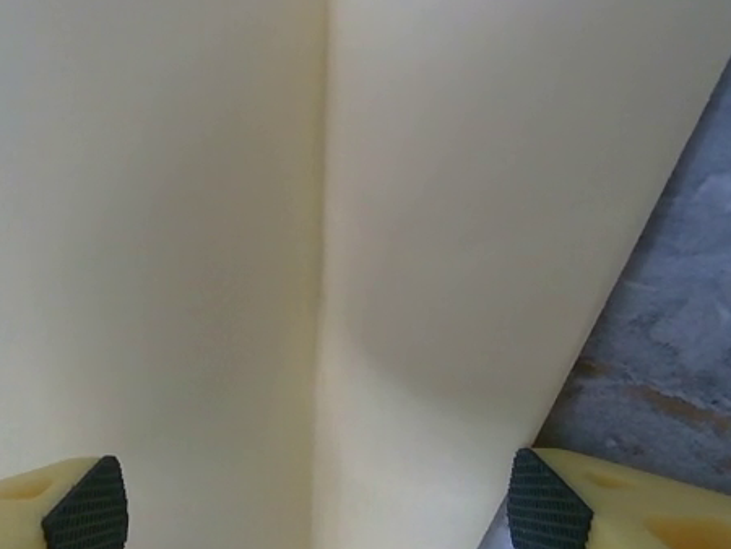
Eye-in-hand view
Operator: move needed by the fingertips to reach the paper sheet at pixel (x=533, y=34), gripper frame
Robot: Move the gripper 2.9 centimeters to the right, 6.1 centimeters up and 2.1 centimeters forward.
